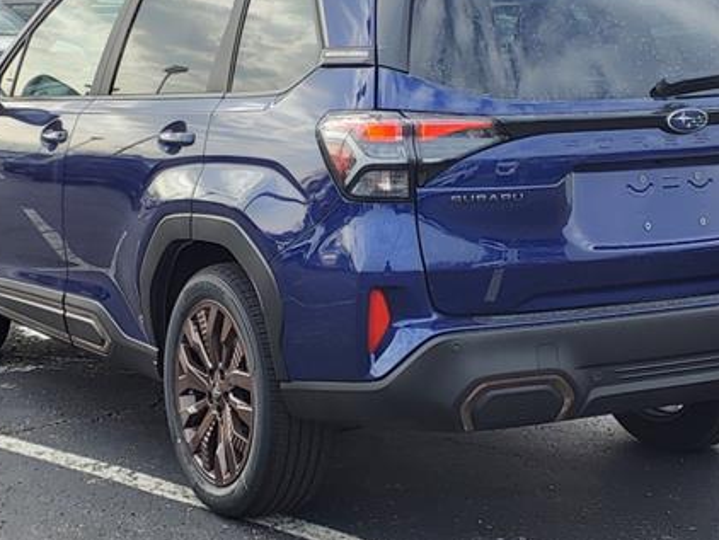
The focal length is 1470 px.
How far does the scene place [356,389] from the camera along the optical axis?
3.80 metres

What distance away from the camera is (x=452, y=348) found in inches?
144

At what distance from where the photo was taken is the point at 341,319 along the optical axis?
12.4ft

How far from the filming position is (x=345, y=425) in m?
3.95

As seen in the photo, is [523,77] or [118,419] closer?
[523,77]

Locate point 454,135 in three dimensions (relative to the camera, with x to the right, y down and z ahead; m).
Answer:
(0.24, -0.34, 3.70)

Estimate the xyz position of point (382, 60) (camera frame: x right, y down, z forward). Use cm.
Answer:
(6, -55, 383)

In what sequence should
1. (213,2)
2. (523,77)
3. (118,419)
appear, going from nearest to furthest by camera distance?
(523,77), (213,2), (118,419)

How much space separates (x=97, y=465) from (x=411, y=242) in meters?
1.78

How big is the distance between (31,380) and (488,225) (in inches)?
120

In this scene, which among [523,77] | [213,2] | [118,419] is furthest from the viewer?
[118,419]

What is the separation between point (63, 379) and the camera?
621 centimetres

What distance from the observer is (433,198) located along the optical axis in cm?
369

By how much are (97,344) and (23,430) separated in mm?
586

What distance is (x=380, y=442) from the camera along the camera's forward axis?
205 inches

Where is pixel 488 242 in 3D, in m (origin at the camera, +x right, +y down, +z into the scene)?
(0.33, -0.07, 3.73)

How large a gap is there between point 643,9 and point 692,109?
34 cm

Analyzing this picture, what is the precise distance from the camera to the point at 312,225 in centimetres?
384

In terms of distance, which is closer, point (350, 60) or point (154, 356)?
point (350, 60)

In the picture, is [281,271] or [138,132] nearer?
[281,271]

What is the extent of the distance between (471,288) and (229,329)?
87cm

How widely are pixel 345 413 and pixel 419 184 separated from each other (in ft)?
2.09

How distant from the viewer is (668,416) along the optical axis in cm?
503
